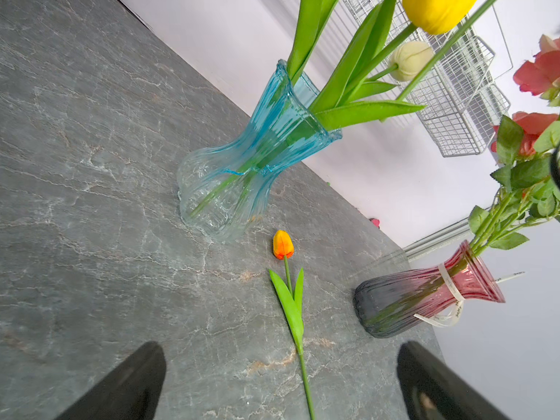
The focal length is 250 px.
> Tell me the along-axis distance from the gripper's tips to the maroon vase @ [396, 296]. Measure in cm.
27.1 cm
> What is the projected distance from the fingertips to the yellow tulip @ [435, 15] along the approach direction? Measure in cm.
9.3 cm
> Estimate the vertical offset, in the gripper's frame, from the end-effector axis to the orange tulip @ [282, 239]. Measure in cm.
11.7 cm down
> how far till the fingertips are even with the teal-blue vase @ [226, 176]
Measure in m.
0.190 m
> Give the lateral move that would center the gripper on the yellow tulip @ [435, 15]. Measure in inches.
3.2 in right
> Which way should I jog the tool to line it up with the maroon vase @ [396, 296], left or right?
right
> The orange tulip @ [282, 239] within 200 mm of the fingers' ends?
no
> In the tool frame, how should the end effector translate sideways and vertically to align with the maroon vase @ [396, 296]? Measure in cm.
21.6 cm right, then 23.4 cm down
